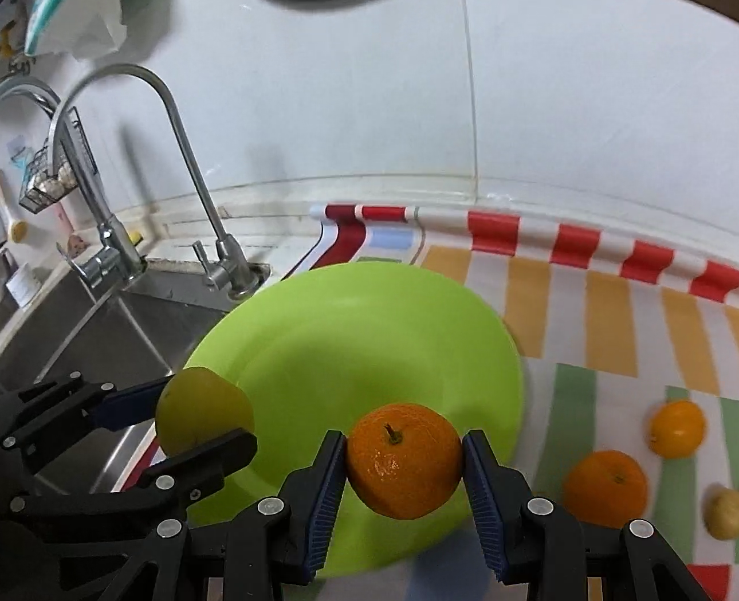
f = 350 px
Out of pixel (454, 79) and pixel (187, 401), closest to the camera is pixel (187, 401).
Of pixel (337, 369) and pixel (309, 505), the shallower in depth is pixel (309, 505).
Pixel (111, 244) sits 426 mm from the camera.
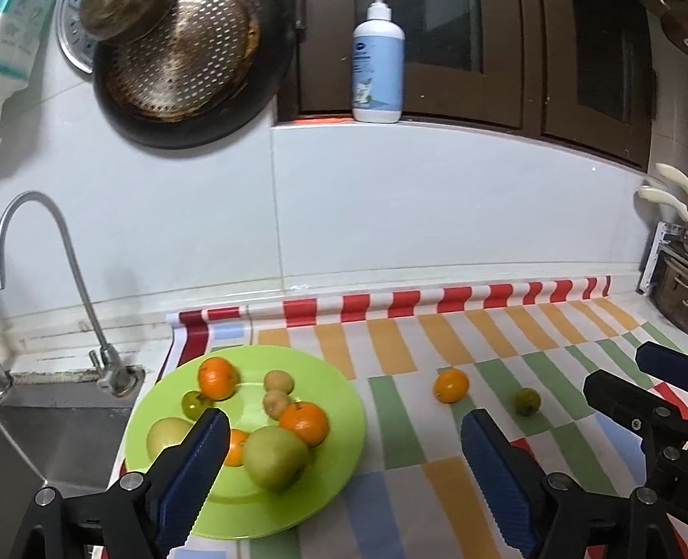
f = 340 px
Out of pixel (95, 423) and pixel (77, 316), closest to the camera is pixel (95, 423).
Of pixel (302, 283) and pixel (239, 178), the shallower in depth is pixel (239, 178).
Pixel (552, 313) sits 457 mm from the camera.
